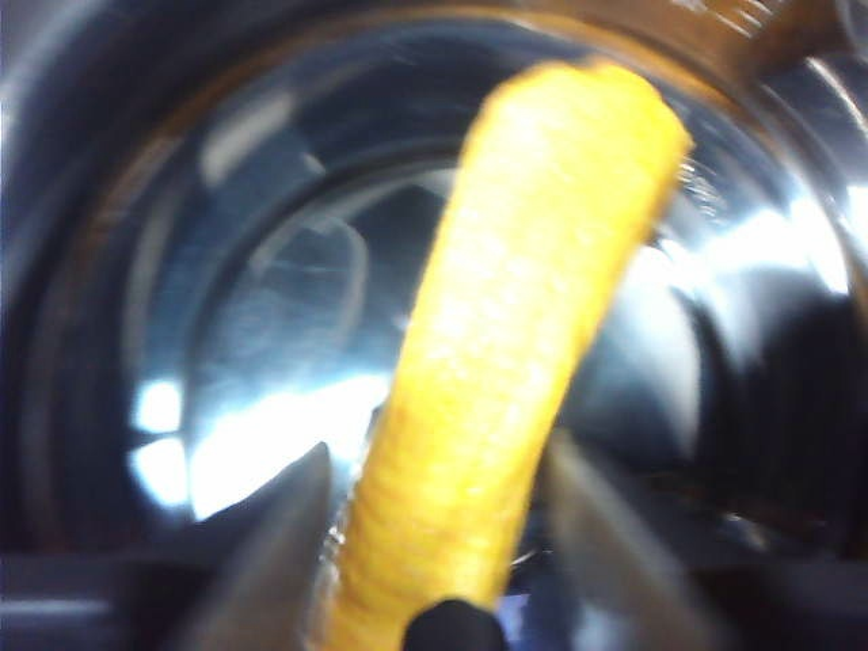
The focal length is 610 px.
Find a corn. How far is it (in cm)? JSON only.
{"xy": [516, 353], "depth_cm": 10.6}
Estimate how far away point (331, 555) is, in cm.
12.0
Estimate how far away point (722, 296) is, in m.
0.167
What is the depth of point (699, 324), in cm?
17.6
